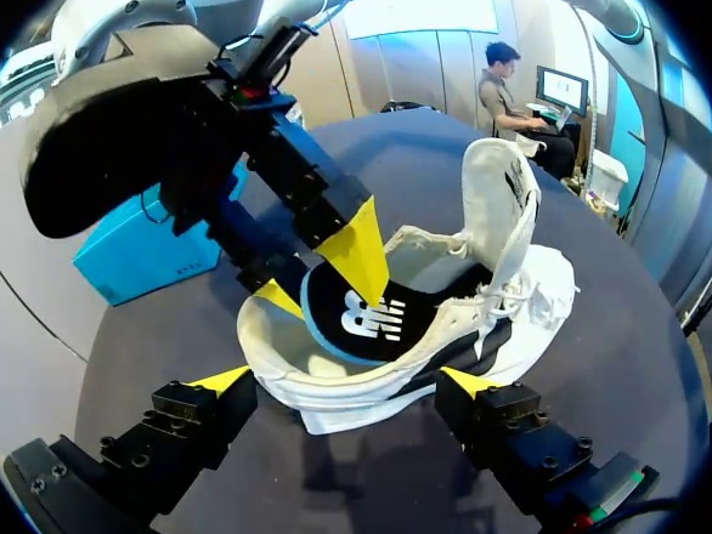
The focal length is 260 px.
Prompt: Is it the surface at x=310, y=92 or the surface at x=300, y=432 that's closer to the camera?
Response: The surface at x=300, y=432.

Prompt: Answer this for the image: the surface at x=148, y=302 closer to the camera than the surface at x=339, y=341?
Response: Nope.

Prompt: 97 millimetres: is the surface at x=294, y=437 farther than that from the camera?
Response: Yep.

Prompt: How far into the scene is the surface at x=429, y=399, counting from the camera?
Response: 184 millimetres.

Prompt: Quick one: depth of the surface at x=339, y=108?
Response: 1908 millimetres.

